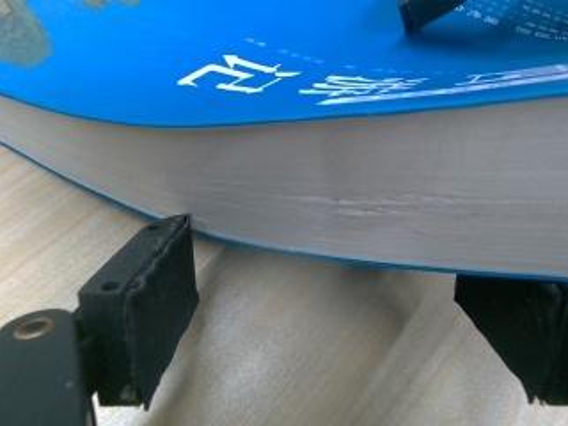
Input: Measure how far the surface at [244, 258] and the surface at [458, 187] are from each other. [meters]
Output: 0.075m
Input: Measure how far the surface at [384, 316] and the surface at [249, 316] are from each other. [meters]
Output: 0.042m
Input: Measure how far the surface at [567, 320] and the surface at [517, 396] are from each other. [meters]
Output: 0.064m
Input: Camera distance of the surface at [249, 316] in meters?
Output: 0.115m
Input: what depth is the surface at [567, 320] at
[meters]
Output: 0.060m
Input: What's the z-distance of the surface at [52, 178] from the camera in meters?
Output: 0.122m
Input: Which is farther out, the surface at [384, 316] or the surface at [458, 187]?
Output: The surface at [384, 316]
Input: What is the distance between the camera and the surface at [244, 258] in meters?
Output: 0.121m
